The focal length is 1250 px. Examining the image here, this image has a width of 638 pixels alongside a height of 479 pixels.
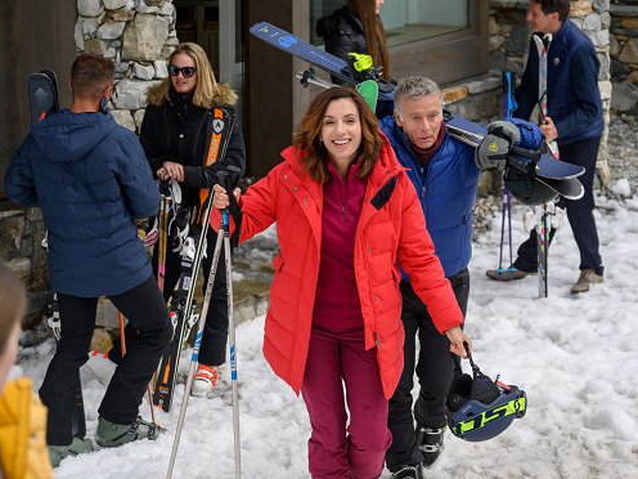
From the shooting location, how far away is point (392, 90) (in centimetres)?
546

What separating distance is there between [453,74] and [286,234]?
5402 millimetres

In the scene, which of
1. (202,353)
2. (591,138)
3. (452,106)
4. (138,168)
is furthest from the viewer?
(452,106)

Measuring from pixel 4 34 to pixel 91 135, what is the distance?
1.77 m

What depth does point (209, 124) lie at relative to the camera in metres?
5.93

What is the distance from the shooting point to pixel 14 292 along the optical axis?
2.12 m

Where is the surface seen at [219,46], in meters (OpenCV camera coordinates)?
(-0.72, -1.38, 9.01)

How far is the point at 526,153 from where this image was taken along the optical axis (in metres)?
5.14

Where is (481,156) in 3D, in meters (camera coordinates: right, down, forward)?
(0.65, -0.33, 4.96)

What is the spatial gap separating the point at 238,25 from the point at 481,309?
2.80 meters

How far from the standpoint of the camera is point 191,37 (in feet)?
31.7

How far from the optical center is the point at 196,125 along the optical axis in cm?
593

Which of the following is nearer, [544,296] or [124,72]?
[124,72]

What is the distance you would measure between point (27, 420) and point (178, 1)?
7.58m

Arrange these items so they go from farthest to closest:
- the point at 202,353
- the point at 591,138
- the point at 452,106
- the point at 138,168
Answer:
the point at 452,106, the point at 591,138, the point at 202,353, the point at 138,168

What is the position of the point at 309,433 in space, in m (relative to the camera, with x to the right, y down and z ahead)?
(-0.04, 0.90, 5.83)

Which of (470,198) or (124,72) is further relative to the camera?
(124,72)

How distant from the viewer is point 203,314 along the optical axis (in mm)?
5226

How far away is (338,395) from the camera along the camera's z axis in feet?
15.6

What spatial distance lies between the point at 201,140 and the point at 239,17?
3088mm

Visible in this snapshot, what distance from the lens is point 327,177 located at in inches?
180

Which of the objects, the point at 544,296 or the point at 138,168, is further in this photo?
the point at 544,296

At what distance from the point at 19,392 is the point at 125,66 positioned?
14.4 feet
